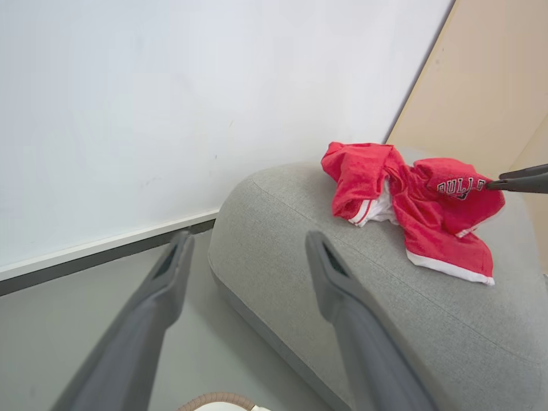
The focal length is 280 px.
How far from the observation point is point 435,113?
4.820ft

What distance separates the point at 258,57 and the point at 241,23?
96 mm

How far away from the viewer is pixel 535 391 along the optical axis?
1.061 ft

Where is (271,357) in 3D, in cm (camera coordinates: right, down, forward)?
(-0.4, 31.7, 56.1)

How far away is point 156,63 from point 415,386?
597 millimetres

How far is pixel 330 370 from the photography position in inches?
17.08

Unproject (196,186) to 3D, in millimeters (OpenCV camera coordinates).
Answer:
(-213, -50, 746)

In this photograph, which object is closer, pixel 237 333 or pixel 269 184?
pixel 269 184

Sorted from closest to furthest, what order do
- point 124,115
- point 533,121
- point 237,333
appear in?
point 124,115
point 237,333
point 533,121

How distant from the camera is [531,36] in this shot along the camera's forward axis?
118.2cm

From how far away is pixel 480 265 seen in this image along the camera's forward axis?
39.6cm

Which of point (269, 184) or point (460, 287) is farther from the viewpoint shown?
point (269, 184)

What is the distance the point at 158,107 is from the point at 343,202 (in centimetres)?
41.2

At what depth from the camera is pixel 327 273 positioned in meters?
0.084

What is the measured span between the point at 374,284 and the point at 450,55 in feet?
4.732

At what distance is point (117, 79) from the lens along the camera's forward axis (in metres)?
0.465

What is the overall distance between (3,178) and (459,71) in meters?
1.718

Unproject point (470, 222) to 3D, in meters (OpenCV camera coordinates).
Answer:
(0.268, 0.024, 0.400)

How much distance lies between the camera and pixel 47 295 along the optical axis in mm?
503

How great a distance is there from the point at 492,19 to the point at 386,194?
133.5 cm

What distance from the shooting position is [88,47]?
40.8 cm

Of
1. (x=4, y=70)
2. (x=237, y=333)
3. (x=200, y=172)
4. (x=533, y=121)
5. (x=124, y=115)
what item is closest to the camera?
(x=4, y=70)

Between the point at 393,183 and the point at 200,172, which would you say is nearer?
the point at 393,183
